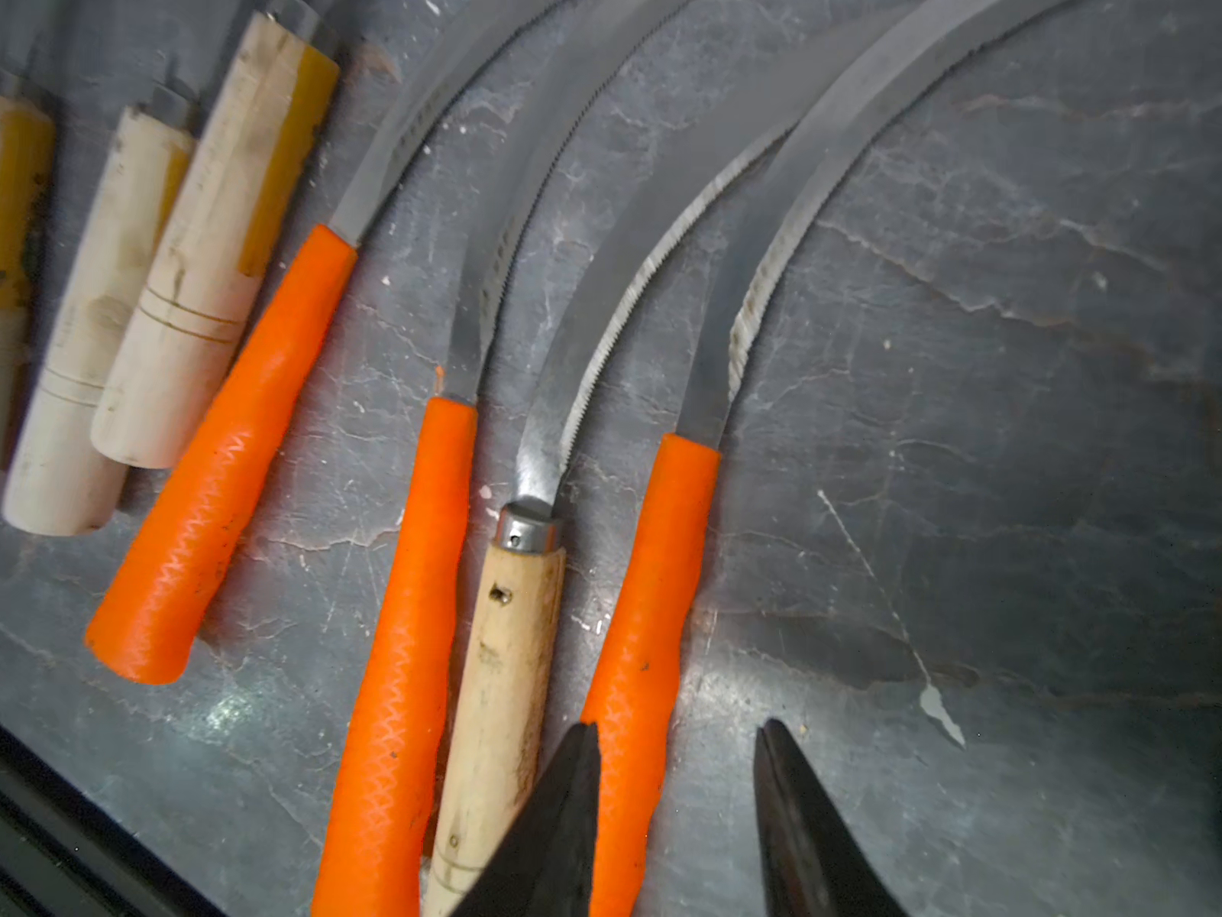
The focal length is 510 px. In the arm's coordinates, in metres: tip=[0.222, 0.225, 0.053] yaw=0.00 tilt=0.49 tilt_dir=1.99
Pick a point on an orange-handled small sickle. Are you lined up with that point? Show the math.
Orange-handled small sickle: at (637, 676)
Spot straight below the gripper: (716, 655)
Error right in the picture ≈ -0.018 m
Error up in the picture ≈ -0.002 m
Picture right, in the arm's axes = (cos(yaw), sin(yaw)) = (cos(0.00), sin(0.00)) = (1.000, 0.000)
Picture up, in the arm's axes = (-sin(yaw), cos(yaw)) = (0.000, 1.000)
Move = error right × picture right + error up × picture up = -0.018 × (1.000, 0.000) + (-0.002) × (0.000, 1.000) = (-0.018, -0.002) m
New position = tip + move = (0.222, 0.225) + (-0.018, -0.002) = (0.204, 0.223) m
Distance to move = √((-0.018)² + (-0.002)²) = 0.018 m
Lined up (within 0.02 m)? 0.018 < 0.02, so yes
